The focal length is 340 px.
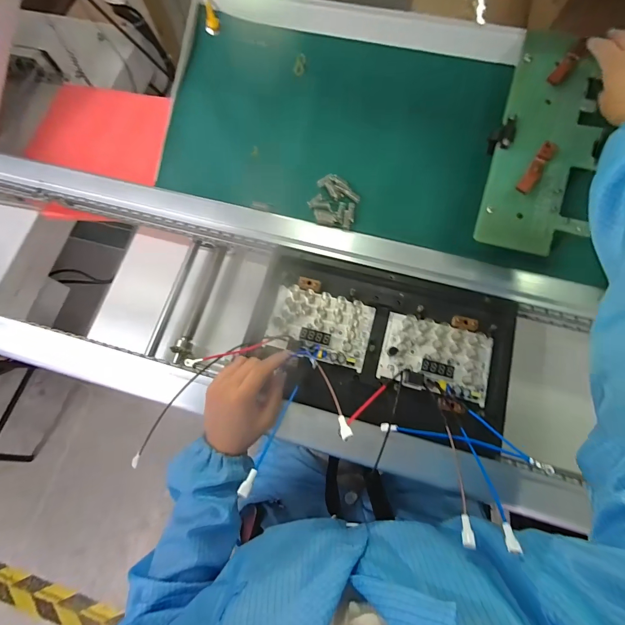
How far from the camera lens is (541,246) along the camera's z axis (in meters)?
0.426

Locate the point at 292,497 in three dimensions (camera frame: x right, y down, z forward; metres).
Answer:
(-0.032, 0.297, 0.544)

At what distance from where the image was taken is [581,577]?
0.215 metres

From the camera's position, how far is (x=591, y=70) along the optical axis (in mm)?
432

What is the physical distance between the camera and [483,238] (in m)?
0.442

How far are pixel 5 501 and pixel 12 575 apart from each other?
8.59 inches

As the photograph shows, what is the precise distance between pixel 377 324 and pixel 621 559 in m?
0.308

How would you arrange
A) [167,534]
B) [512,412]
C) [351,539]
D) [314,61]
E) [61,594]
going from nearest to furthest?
[351,539] < [167,534] < [314,61] < [512,412] < [61,594]

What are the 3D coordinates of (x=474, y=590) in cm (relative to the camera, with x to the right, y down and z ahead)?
(11.3, 19.4, 23.7)

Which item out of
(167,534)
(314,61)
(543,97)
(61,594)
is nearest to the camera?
(167,534)

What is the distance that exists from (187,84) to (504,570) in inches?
27.71

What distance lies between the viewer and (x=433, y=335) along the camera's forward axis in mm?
446

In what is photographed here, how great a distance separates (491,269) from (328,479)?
15.30 inches

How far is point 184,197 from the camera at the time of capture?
0.523 metres

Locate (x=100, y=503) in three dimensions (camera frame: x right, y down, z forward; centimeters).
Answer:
(-71.5, 64.6, 114.7)

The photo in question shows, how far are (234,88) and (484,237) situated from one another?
0.440 metres

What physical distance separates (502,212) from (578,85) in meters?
0.188

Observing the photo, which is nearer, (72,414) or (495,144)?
(495,144)

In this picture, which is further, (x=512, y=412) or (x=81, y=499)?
(x=81, y=499)

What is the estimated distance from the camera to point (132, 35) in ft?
2.570

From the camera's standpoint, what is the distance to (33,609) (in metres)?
1.045

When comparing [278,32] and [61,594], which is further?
[61,594]

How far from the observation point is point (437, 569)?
27.2 centimetres
